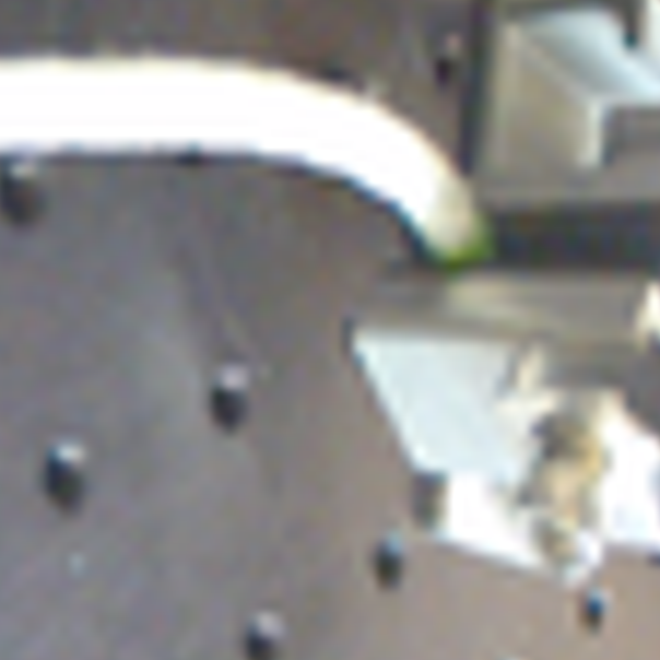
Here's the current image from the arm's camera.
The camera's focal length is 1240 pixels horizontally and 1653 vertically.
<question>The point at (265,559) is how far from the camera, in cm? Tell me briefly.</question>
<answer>Depth: 15.5cm.</answer>
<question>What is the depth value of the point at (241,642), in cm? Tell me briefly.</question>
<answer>15.2cm from the camera.</answer>
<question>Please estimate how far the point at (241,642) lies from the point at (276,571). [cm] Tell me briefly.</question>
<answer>~0.9cm</answer>
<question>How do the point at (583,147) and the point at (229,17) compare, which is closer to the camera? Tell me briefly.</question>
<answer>The point at (229,17) is closest.</answer>
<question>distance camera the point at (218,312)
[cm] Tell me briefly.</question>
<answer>The depth is 14.9cm.</answer>
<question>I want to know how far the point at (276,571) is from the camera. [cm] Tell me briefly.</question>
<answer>About 15.6cm from the camera.</answer>
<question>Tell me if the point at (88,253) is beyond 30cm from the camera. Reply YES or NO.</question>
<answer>NO</answer>
